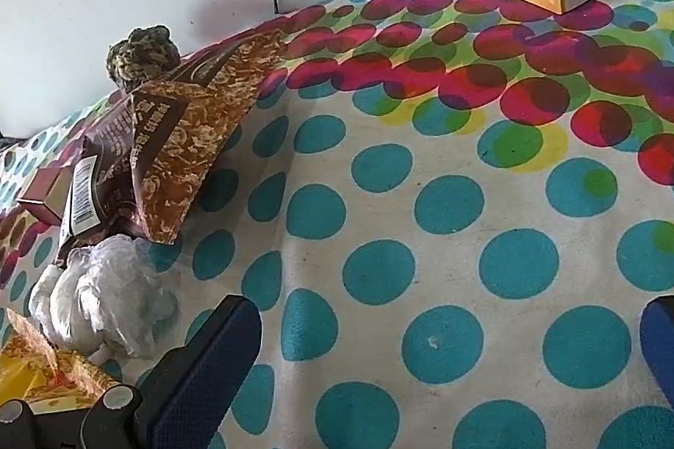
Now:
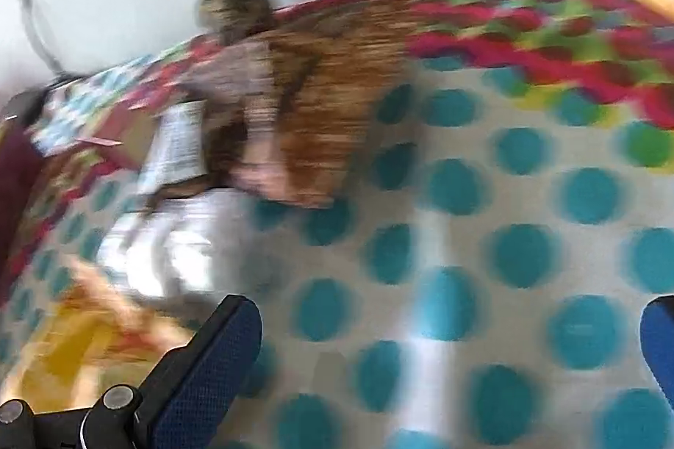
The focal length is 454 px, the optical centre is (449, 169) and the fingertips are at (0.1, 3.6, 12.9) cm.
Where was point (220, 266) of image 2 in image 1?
[116, 306]
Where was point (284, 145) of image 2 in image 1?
[150, 189]
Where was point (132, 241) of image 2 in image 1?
[53, 290]
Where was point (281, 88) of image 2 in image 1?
[144, 136]
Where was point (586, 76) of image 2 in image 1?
[453, 83]
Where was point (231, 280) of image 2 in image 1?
[127, 318]
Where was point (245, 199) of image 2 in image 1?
[138, 242]
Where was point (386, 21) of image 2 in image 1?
[250, 58]
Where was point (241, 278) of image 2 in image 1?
[139, 317]
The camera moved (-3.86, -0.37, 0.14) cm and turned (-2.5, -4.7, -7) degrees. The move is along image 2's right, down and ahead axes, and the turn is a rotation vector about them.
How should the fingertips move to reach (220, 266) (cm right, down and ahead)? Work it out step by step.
Same point in image 1: (116, 306)
Lens distortion: too large to triangulate
Estimated depth ≈ 13.4 cm
Right of the camera ≈ -7.6 cm
Down from the camera ≈ 3.2 cm
From the fingertips = (right, down, depth) − fingertips = (-7.6, 3.2, 13.4) − (0.1, 3.6, 12.9) = (-7.7, -0.4, 0.5) cm
Between the fingers? no
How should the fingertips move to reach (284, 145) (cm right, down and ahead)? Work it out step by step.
Same point in image 1: (150, 189)
Lens distortion: too large to triangulate
Estimated depth ≈ 13.9 cm
Right of the camera ≈ -5.3 cm
Down from the camera ≈ -0.8 cm
From the fingertips = (right, down, depth) − fingertips = (-5.3, -0.8, 13.9) − (0.1, 3.6, 12.9) = (-5.4, -4.4, 1.0) cm
Between the fingers? no
